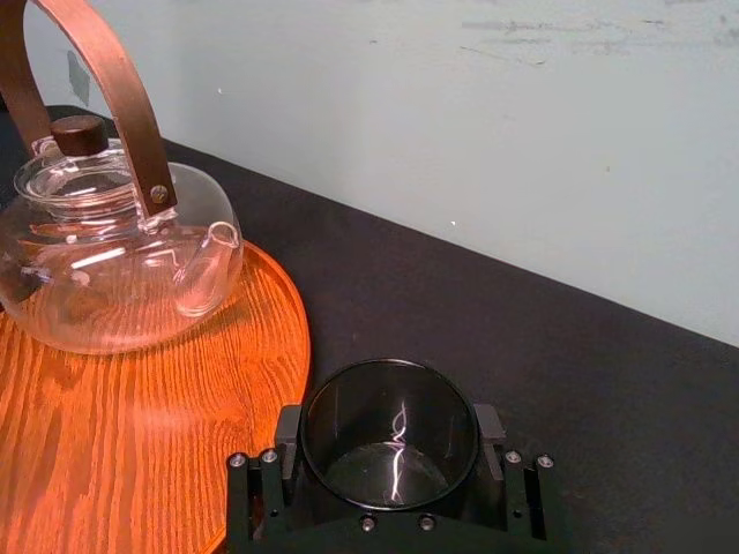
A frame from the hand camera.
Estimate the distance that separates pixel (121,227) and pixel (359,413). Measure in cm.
16.2 centimeters

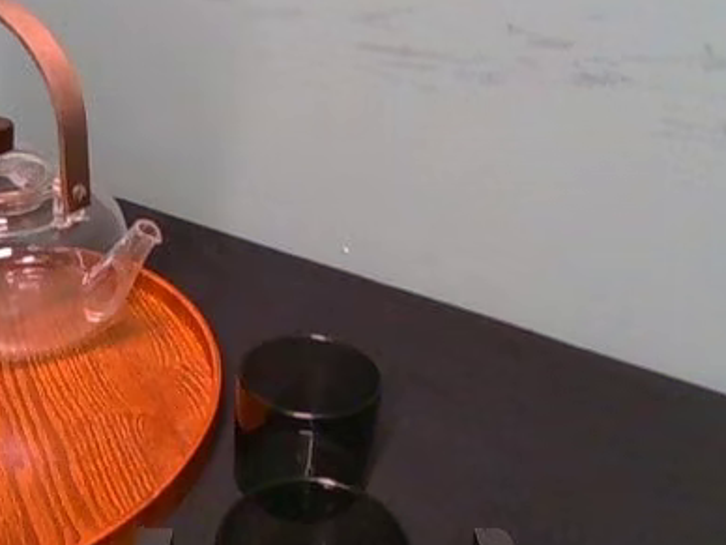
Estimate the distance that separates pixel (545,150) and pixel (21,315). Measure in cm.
32.6 centimeters

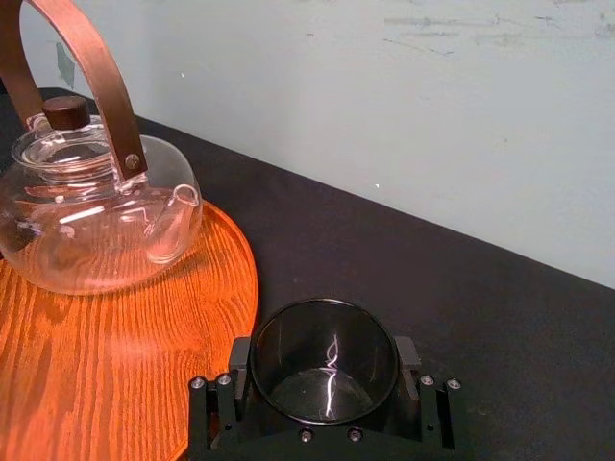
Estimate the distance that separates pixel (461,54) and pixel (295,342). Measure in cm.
23.9 centimeters

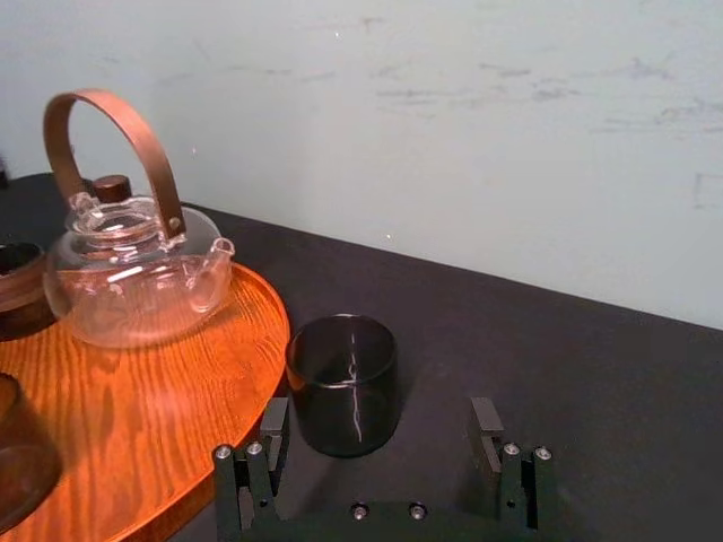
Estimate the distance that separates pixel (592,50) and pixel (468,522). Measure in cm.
33.0 centimeters

